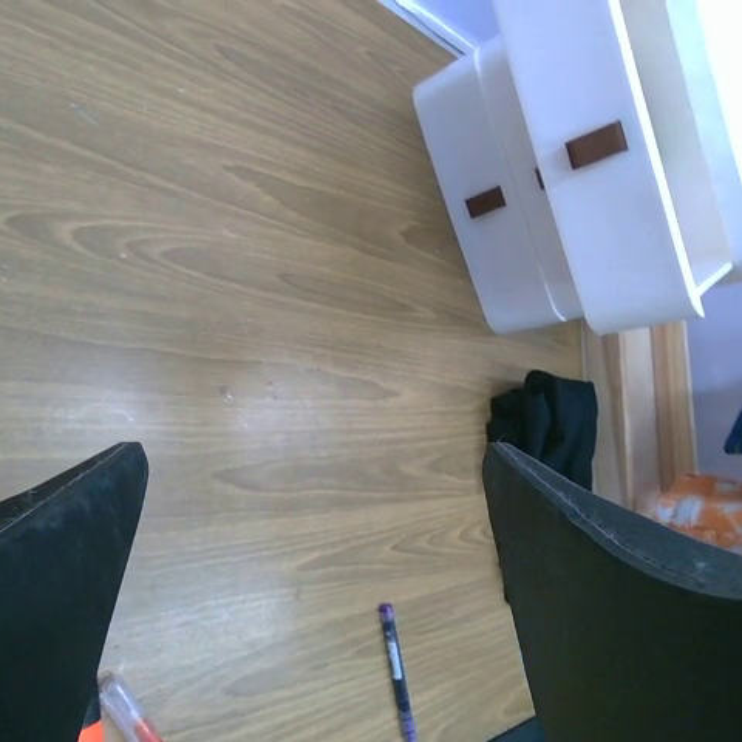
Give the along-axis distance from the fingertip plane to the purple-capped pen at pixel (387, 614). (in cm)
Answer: Roughly 8.3 cm.
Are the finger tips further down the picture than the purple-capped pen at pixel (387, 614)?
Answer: No.
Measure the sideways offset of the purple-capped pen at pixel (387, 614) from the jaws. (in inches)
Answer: Roughly 1.8 in to the right.
